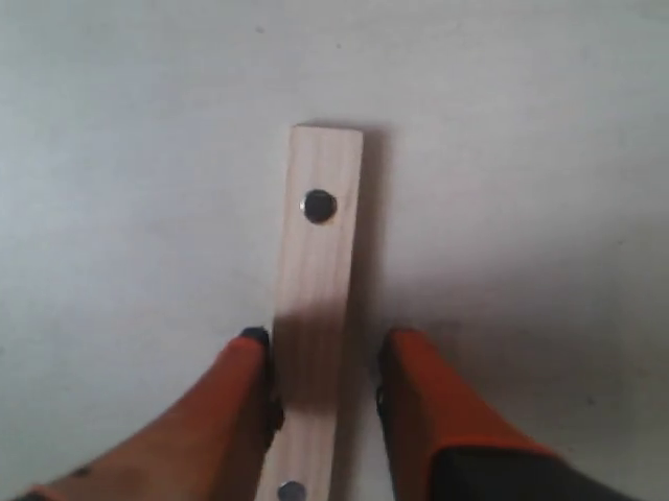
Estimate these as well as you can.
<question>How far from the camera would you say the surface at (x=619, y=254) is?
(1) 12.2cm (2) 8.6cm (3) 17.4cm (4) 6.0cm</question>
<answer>(1)</answer>
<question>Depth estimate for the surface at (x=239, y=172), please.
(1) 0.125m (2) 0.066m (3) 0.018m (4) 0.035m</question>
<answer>(1)</answer>
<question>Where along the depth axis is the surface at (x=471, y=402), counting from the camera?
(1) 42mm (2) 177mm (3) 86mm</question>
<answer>(3)</answer>
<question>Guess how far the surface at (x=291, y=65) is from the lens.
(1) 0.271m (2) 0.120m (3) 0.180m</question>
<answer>(2)</answer>
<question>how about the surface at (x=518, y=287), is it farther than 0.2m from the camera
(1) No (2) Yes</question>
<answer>(1)</answer>
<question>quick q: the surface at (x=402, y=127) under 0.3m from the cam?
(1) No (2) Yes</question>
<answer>(2)</answer>
